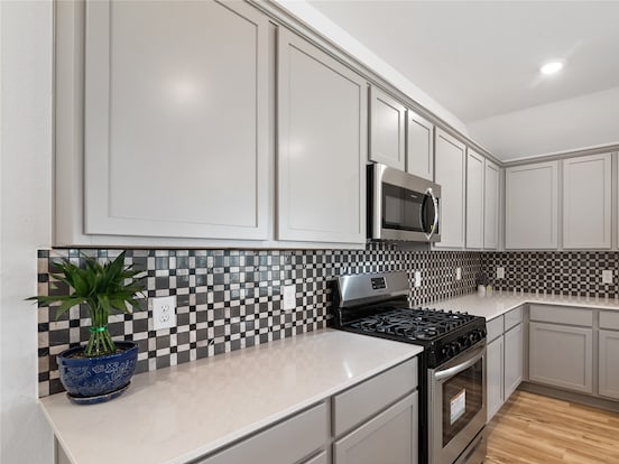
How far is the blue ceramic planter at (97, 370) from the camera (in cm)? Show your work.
Opposite edges: (57, 362), (137, 362)
Real span ~ 23.1 cm
Span in pixels = 137 - 57 = 80 px
Focal length ~ 340 px
Distance from the camera = focal length * real span / span in pixels = 340 * 23.1 / 80 = 98.2 cm
